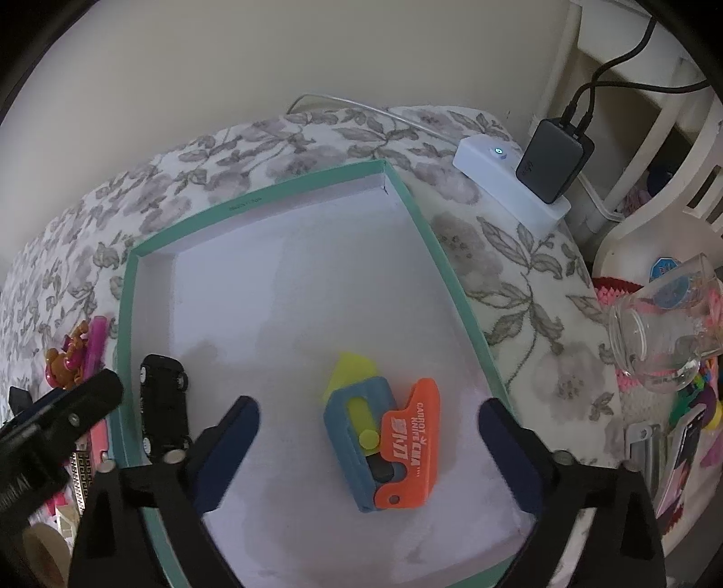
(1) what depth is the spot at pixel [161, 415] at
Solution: Measured from the camera, the spot at pixel [161, 415] is 128 mm away.
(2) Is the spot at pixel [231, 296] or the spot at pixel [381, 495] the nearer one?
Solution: The nearer to the camera, of the spot at pixel [231, 296] and the spot at pixel [381, 495], is the spot at pixel [381, 495].
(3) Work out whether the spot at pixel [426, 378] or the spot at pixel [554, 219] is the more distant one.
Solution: Of the spot at pixel [426, 378] and the spot at pixel [554, 219], the camera is farther from the spot at pixel [554, 219].
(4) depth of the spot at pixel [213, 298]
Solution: The spot at pixel [213, 298] is at a depth of 180 mm.
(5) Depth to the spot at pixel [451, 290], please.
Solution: From the lens, the spot at pixel [451, 290] is about 168 mm away.
